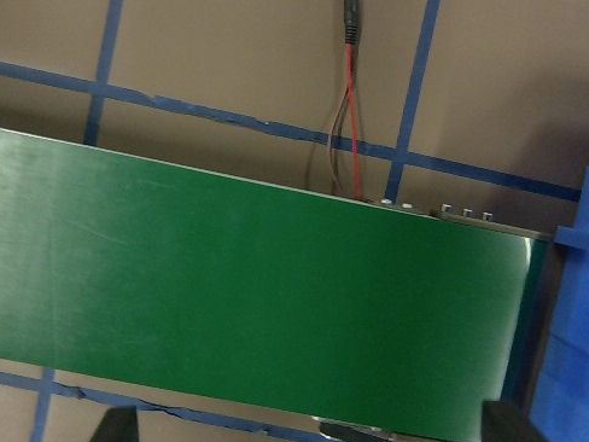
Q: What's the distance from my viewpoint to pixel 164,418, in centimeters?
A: 45.3 cm from the camera.
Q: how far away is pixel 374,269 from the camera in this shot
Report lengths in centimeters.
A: The depth is 38.0 cm.
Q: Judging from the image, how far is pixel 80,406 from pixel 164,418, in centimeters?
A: They're about 6.9 cm apart.
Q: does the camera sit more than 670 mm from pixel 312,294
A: no
